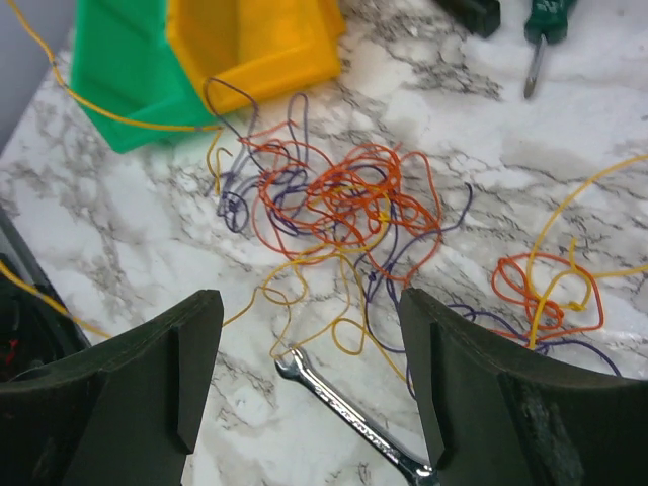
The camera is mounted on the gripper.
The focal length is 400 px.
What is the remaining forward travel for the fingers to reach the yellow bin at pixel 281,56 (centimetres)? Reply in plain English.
In the gripper's forward direction, the gap from the tips to the yellow bin at pixel 281,56 measures 21.8 centimetres.
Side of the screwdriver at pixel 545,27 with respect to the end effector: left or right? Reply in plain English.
Relative to my fingers, the screwdriver at pixel 545,27 is on my right.
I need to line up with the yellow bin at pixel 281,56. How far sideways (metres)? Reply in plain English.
Laterally, the yellow bin at pixel 281,56 lies away from the gripper tips by 0.026 metres to the left.
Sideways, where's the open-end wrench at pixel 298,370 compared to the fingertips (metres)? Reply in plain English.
The horizontal offset in the image from the tool tip to the open-end wrench at pixel 298,370 is 0.014 metres to the left.
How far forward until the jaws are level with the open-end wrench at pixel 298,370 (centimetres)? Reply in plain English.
In the pointing direction, the distance still to close between the jaws and the open-end wrench at pixel 298,370 is 3.6 centimetres.
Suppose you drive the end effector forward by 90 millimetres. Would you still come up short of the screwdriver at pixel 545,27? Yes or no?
yes
